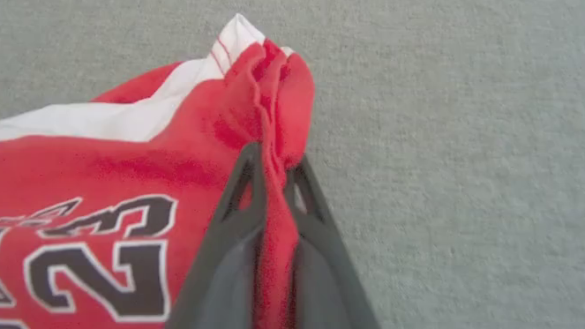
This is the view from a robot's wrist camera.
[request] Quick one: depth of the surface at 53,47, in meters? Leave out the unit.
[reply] 0.232
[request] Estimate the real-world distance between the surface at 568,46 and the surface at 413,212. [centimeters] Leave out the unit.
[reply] 12.4
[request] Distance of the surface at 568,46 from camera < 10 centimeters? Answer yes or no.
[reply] No
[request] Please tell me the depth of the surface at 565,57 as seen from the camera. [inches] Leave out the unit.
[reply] 8.5
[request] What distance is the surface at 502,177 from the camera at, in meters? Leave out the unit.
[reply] 0.185
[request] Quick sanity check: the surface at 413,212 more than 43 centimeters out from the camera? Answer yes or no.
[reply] No
